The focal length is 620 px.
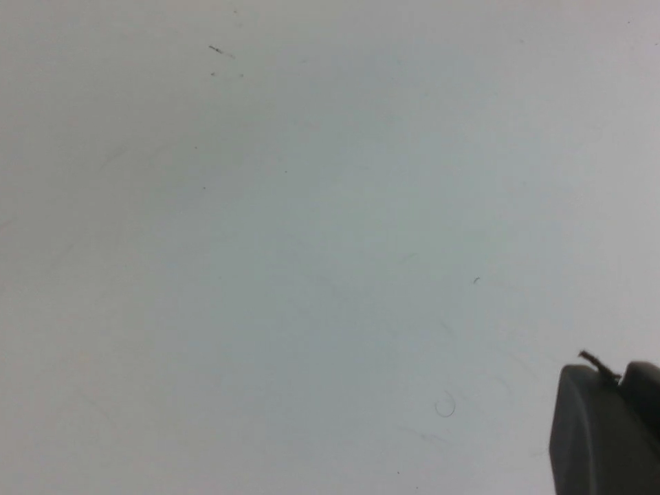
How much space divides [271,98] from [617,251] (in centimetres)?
19.7

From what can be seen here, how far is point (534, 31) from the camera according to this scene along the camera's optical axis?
12.98 inches

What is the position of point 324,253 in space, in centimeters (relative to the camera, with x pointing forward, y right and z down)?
(32.0, -0.3, 0.3)

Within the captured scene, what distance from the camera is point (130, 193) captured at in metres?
0.327

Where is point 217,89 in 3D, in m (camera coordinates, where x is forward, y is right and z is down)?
(0.332, -0.059, -0.083)

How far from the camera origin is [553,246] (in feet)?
1.041

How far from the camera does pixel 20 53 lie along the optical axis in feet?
1.106

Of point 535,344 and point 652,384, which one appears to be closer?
point 652,384

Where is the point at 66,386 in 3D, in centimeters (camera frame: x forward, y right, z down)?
(31.7, -13.0, 6.9)

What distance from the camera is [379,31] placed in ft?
1.090

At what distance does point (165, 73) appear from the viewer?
13.13 inches

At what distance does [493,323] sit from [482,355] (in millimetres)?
17

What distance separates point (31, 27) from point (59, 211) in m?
0.099

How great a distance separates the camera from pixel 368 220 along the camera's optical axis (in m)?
0.321

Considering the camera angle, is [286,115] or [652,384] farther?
[286,115]

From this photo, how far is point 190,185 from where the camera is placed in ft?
1.071

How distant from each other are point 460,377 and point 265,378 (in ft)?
0.324

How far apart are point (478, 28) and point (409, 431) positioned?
21.5 cm

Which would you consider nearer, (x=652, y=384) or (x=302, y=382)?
(x=652, y=384)

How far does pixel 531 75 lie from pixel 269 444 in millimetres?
235

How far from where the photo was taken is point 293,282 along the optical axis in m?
0.319
